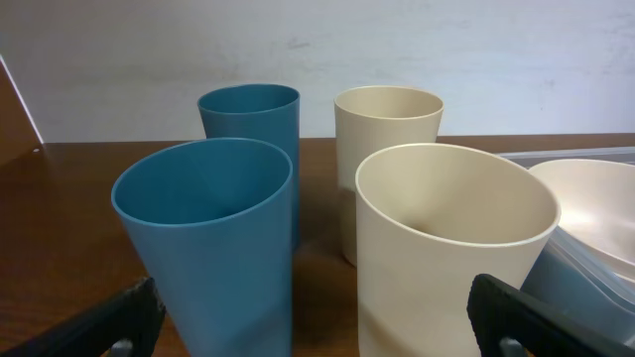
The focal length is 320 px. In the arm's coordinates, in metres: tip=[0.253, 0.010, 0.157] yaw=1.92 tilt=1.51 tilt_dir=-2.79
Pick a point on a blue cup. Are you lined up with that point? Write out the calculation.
Blue cup: at (201, 197)
Going straight down, the gripper lands: below the picture
Gap right in the picture ~ -0.075 m
Gap up in the picture ~ 0.109 m
Picture right, in the arm's axes = (cos(yaw), sin(yaw)) = (cos(1.92), sin(1.92)) = (-0.342, 0.940)
Picture up, in the arm's axes = (-sin(yaw), cos(yaw)) = (-0.940, -0.342)
Move = gap right * picture right + gap up * picture up = -0.075 * (-0.342, 0.940) + 0.109 * (-0.940, -0.342) = (-0.077, -0.108) m
Target = tip + move = (0.253, 0.010) + (-0.077, -0.108) = (0.176, -0.098) m
Length of the move = sqrt((-0.077)**2 + (-0.108)**2) = 0.133 m
Lined up (within 0.02 m)? 0.133 >= 0.02, so no
